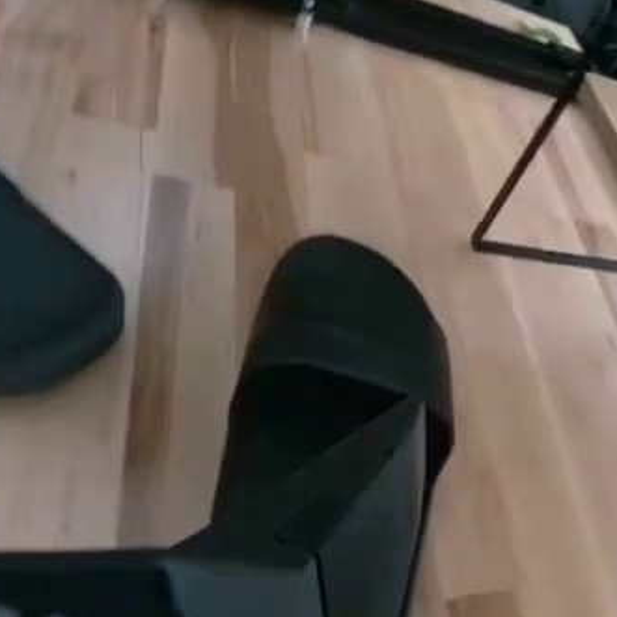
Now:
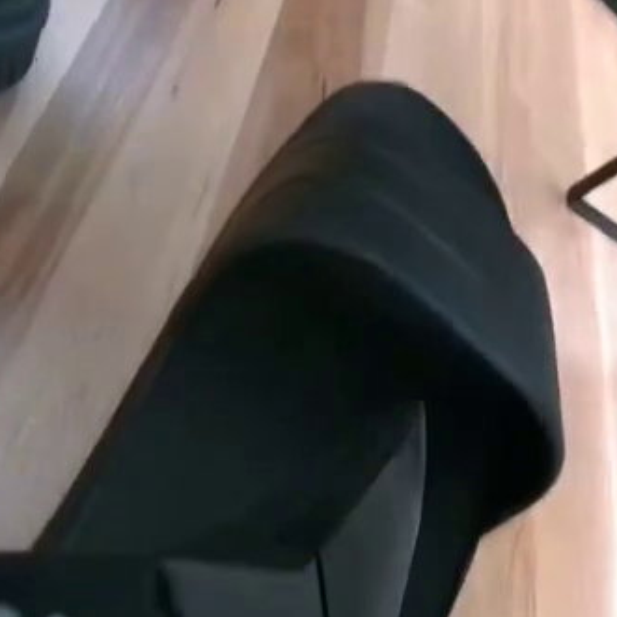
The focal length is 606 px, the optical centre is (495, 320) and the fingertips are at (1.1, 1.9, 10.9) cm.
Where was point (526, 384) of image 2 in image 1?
[438, 410]
